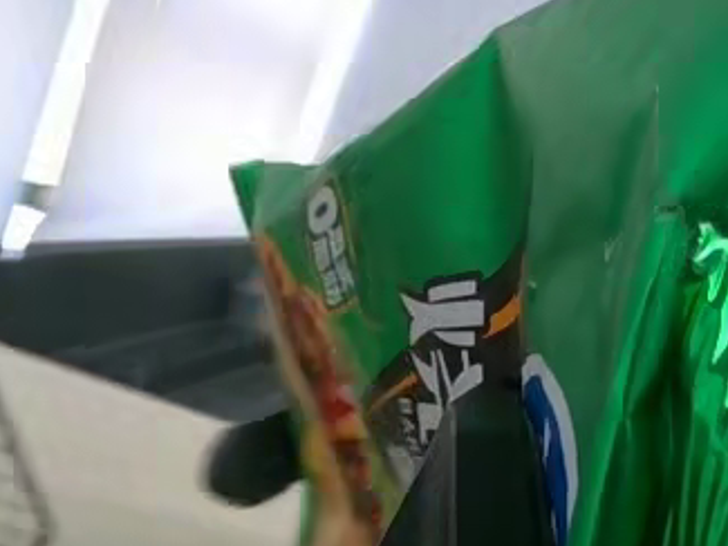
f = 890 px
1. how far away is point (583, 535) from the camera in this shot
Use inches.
2.3 inches.
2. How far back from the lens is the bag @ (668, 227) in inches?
2.3 inches.
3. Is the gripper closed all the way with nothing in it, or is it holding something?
It appears to be closed on a green bag rather than empty.
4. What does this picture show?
A shiny green snack-style bag with white lettering is seen close up at a dark gripper, with a blurry pale surface and bright lights behind it.
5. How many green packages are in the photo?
There is one green package.
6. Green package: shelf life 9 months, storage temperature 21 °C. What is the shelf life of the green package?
9 months
